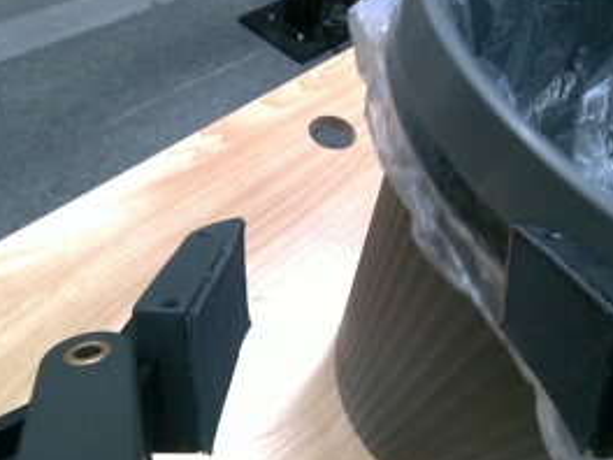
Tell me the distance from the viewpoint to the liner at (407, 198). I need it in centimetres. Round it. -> 16 centimetres
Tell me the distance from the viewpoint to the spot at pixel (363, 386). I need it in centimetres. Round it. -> 31 centimetres
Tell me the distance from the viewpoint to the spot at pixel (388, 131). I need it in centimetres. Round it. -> 17 centimetres
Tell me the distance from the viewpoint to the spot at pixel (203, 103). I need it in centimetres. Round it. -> 146 centimetres
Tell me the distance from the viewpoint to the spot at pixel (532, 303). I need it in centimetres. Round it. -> 9 centimetres
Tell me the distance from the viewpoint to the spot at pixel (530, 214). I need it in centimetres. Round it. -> 11 centimetres
